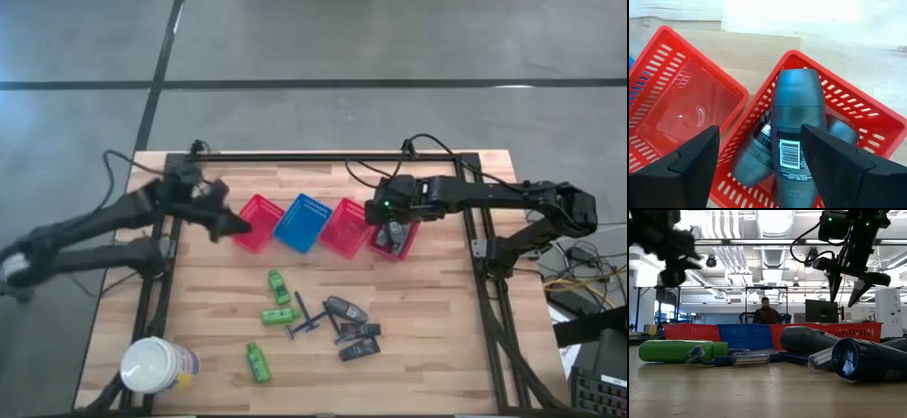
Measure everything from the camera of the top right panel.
- the red basket at x=883, y=125 distance (gripper tips) (cm): 12.0
